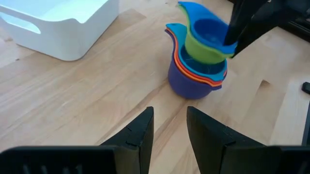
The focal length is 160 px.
What do the fingertips have to move, sideways, up/down and forward/back, to reach the green cup located at <203, 52>? Measure in millimeters. right by 47 millimetres, then up by 32 millimetres, then forward by 98 millimetres
Guess how far the dark blue cup located at <190, 83> is from the lens. Measure in millimeters. 214 millimetres
Test item: indicate whether the dark blue cup located at <190, 83> is located left or right of the gripper. right
